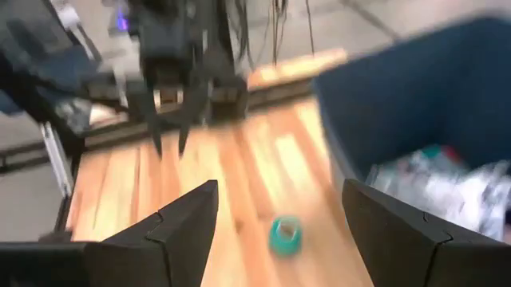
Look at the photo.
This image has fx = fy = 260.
How much more forward travel do the fingers need to be level with the teal tape roll seen at (284,233)? No need to be exact.
Roughly 9 inches.

Move the end effector until it points at the teal tape roll seen at (284,233) — how far in each direction, sideways and vertical? No need to be exact.
About 1 inch to the right and 9 inches down.

